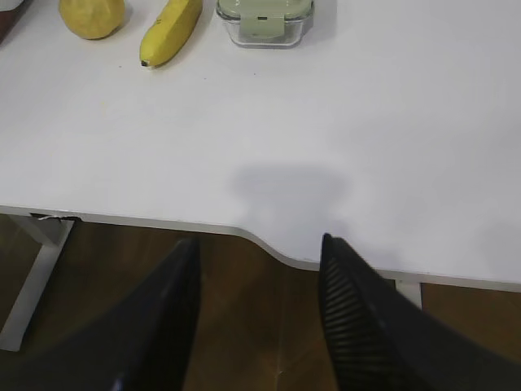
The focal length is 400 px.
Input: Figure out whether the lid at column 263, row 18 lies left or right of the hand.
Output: right
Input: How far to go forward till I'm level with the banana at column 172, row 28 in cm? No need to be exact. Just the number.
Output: 38
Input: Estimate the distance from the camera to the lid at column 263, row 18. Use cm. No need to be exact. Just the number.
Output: 42
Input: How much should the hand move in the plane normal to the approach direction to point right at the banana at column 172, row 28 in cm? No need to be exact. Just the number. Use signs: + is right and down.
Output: -9, -4
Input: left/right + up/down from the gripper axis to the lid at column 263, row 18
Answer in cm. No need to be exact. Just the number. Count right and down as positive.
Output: 1, -5
